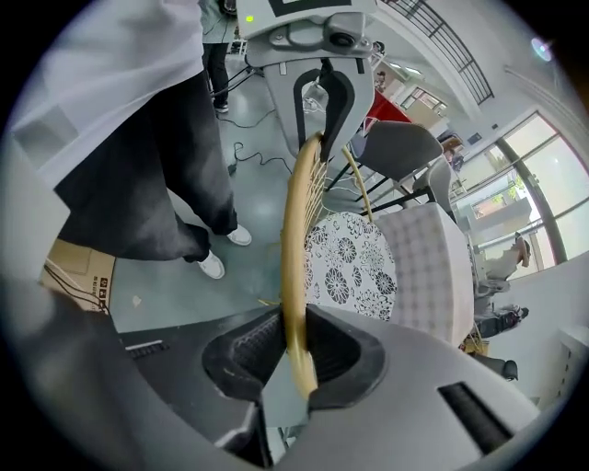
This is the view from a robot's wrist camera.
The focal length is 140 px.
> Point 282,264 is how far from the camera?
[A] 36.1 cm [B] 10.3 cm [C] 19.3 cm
[B] 10.3 cm
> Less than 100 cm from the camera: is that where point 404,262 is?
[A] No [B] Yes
[B] Yes
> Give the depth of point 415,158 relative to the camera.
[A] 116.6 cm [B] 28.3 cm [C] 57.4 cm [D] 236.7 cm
[C] 57.4 cm
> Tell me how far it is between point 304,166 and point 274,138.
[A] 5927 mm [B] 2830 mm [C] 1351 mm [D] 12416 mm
[C] 1351 mm
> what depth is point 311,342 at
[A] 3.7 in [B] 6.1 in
[A] 3.7 in
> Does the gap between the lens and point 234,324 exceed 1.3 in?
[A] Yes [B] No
[A] Yes
